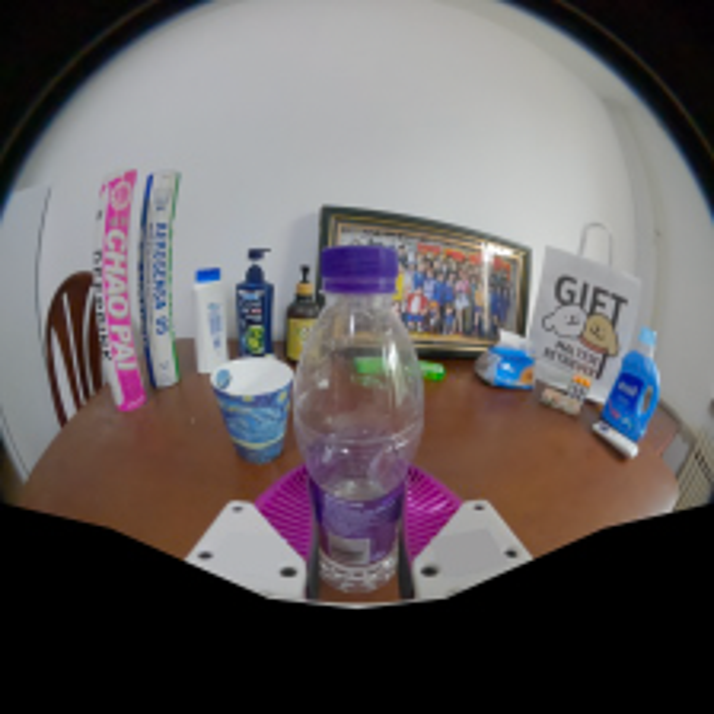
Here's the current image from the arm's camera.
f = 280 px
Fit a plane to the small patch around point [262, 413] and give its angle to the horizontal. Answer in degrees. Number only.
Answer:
79
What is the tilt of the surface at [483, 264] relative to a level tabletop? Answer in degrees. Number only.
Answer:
81
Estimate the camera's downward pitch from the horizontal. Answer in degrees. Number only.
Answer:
22
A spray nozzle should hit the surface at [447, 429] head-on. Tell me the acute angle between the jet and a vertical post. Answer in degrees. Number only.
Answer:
0
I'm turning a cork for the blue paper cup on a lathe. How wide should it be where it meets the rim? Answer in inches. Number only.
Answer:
3
